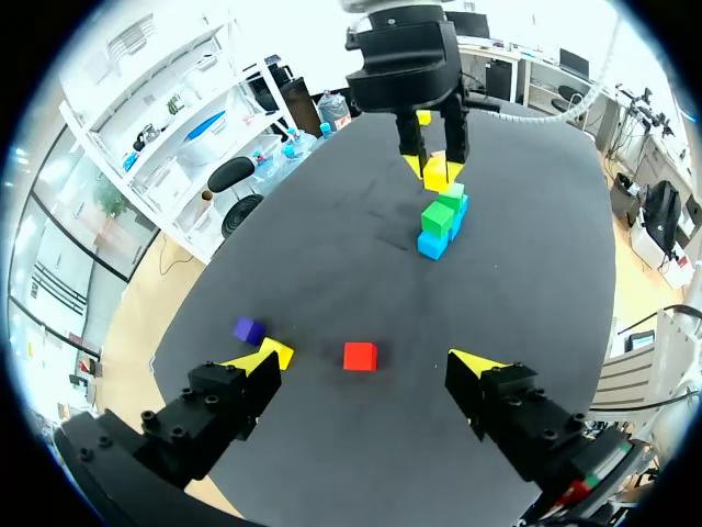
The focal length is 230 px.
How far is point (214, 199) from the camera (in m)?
1.236
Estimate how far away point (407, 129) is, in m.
0.203
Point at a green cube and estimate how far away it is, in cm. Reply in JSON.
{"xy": [437, 216], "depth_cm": 25.9}
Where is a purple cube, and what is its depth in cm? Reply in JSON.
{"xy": [249, 332], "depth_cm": 27.8}
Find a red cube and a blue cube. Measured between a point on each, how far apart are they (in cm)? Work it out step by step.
Red cube: pixel (359, 354), depth ~ 23.4 cm
Blue cube: pixel (432, 246), depth ~ 27.8 cm
Difference in the image plane ~ 14.9 cm
Depth difference = 27.8 - 23.4 = 4.4 cm
Total distance = sqrt(difference in the image plane**2 + depth difference**2) = sqrt(14.9**2 + 4.4**2) = 15.5 cm
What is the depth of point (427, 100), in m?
0.113
